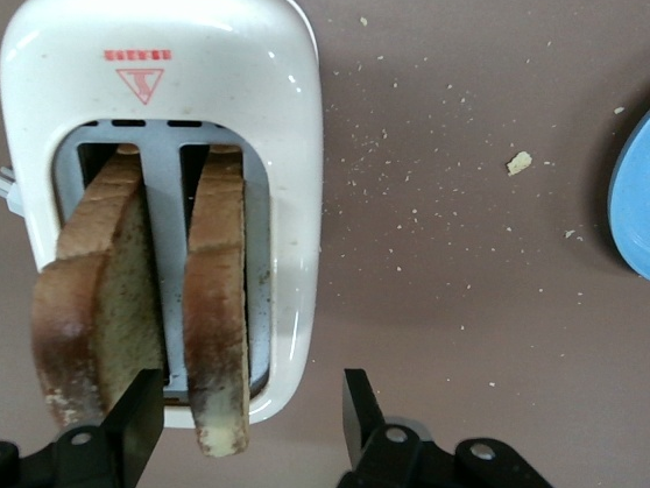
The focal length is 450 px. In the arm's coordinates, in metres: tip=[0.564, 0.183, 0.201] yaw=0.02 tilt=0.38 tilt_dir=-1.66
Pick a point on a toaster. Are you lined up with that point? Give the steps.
Toaster: pixel (160, 63)
Where the gripper would land: (252, 388)
Offset right in the image ~ -0.033 m
Offset up in the image ~ 0.108 m
Image right, in the arm's axes = (cos(yaw), sin(yaw)) = (cos(0.02), sin(0.02)) = (1.000, 0.020)
Image up, in the arm's axes = (-sin(yaw), cos(yaw)) = (-0.020, 1.000)
Move = offset right * image right + offset up * image up = -0.033 * (1.000, 0.020) + 0.108 * (-0.020, 1.000) = (-0.035, 0.107) m
New position = tip + move = (0.564, 0.183) + (-0.035, 0.107) = (0.529, 0.290) m
Distance to move = sqrt((-0.035)**2 + 0.107**2) = 0.113 m
Lined up (within 0.02 m)? 0.113 >= 0.02, so no
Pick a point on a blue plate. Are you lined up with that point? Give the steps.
Blue plate: pixel (631, 200)
Where the gripper would land: (252, 388)
Offset right in the image ~ 0.270 m
Offset up in the image ~ -0.017 m (measured parallel to the ground, though from here the point appears above the landing spot)
Image right, in the arm's axes = (cos(yaw), sin(yaw)) = (cos(0.02), sin(0.02)) = (1.000, 0.020)
Image up, in the arm's axes = (-sin(yaw), cos(yaw)) = (-0.020, 1.000)
Move = offset right * image right + offset up * image up = 0.270 * (1.000, 0.020) + (-0.017) * (-0.020, 1.000) = (0.270, -0.012) m
New position = tip + move = (0.564, 0.183) + (0.270, -0.012) = (0.834, 0.171) m
Distance to move = sqrt(0.270**2 + (-0.012)**2) = 0.270 m
Lined up (within 0.02 m)? 0.270 >= 0.02, so no
